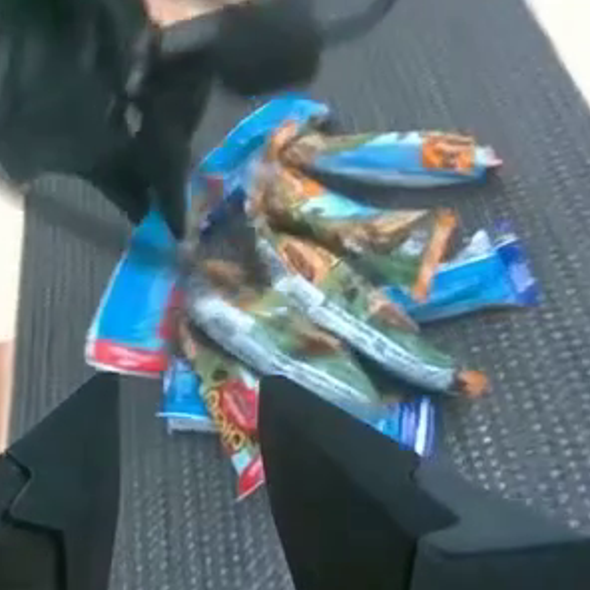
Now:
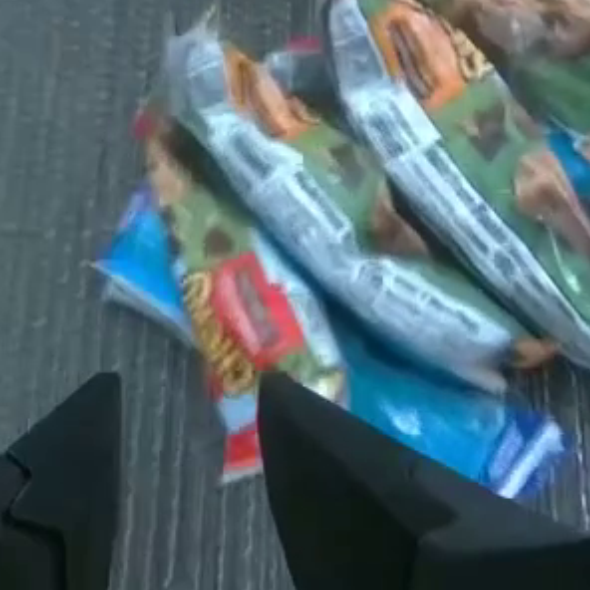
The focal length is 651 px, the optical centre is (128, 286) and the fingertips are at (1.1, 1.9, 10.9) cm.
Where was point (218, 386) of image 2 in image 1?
[229, 450]
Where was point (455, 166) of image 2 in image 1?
[337, 307]
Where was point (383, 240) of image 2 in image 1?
[304, 352]
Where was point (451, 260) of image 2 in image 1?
[348, 352]
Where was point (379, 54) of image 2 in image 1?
[283, 263]
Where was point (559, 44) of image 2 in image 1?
[379, 246]
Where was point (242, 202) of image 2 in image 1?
[228, 350]
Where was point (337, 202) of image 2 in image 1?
[279, 336]
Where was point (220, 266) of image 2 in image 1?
[223, 385]
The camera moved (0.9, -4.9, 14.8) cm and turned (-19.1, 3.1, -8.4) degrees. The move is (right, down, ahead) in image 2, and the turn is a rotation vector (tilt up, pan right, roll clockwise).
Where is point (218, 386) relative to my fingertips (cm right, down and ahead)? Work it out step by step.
In image 1: (229, 450)
Lens distortion: small
Without the rotation = (229, 450) rotated by (19.1, -3.1, 8.4) degrees = (182, 240)
Disparity in y = 240 - 386 = -146 px
Pixels from centre = 240 - 286 = -46 px
Depth = (focal length × move down - pixels from centre × move ahead) / disparity = (651 × (-4.9) - (-46) × 14.8) / (-146) = (-3189.9 - (-680.8)) / (-146) = -2509.1 / (-146) = 17.2 cm
Right of the camera = (x - centre x) × depth / focal length = (218 - 128) × 17.2 / 651 = 2.4 cm
Down from the camera = (y - centre y) × depth / focal length = (386 - 286) × 17.2 / 651 = 2.6 cm
From the fingertips = (right, down, depth) - fingertips = (2.4, 2.6, 17.2) - (1.1, 1.9, 10.9) = (1.3, 0.7, 6.3) cm
If I closed now, would that point be between the fingertips? no
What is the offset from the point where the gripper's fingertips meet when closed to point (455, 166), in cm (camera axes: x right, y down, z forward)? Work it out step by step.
In image 1: (337, 307)
Lens distortion: small
Without the rotation = (337, 307) rotated by (19.1, -3.1, 8.4) degrees = (317, 115)
Disparity in x = 317 - 455 = -138 px
Pixels from centre = 317 - 128 = 189 px
Depth = (focal length × move right - pixels from centre × move ahead) / disparity = (651 × 0.9 - 189 × 14.8) / (-138) = (585.9 - 2797.2) / (-138) = -2211.3 / (-138) = 16.0 cm
Right of the camera = (x - centre x) × depth / focal length = (455 - 128) × 16.0 / 651 = 8.0 cm
Down from the camera = (y - centre y) × depth / focal length = (166 - 286) × 16.0 / 651 = -2.9 cm
From the fingertips = (right, down, depth) - fingertips = (8.0, -2.9, 16.0) - (1.1, 1.9, 10.9) = (6.9, -4.8, 5.1) cm
If I closed now, would that point be between the fingertips? no
